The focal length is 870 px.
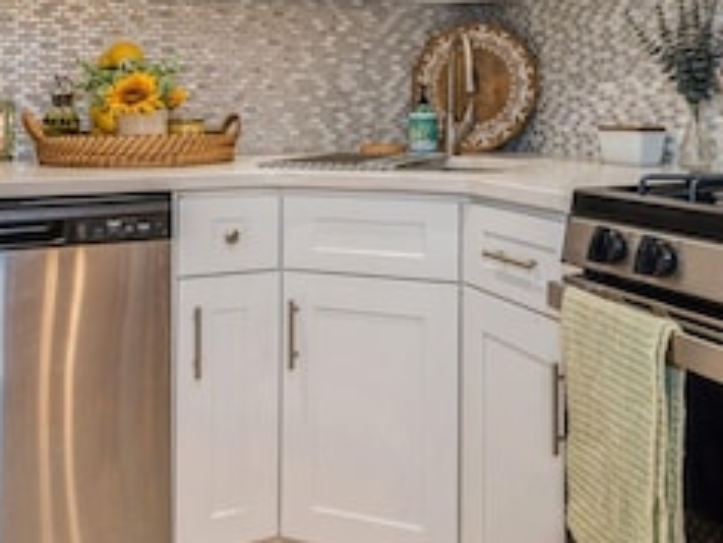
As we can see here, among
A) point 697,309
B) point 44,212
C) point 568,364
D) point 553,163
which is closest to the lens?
point 697,309

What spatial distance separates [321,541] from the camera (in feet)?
6.87

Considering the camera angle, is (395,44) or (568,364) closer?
(568,364)

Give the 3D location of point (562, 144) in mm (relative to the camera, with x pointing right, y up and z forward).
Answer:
(582, 373, 2477)

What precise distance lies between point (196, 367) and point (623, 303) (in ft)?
3.38

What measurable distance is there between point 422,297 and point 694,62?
809 mm

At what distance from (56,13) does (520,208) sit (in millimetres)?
1430

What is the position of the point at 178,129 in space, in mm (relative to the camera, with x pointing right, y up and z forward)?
(-479, 382, 2277)

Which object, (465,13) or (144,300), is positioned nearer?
(144,300)

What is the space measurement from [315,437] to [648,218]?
108cm

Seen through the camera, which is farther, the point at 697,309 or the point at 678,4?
the point at 678,4

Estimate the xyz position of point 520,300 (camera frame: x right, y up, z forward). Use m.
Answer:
(0.30, -0.04, 1.68)

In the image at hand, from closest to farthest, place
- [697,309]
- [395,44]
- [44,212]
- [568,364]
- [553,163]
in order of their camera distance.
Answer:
[697,309] < [568,364] < [44,212] < [553,163] < [395,44]

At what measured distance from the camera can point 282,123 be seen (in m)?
2.61

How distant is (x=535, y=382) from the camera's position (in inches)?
65.3

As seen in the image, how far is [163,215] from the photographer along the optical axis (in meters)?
1.87

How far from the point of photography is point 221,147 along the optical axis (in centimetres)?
221

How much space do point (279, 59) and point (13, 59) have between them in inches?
29.1

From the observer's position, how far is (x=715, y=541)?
1.17m

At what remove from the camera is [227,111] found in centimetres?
254

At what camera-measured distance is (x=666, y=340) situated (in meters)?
1.15

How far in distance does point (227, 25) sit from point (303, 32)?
23cm

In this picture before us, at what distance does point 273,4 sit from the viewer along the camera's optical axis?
8.33 ft
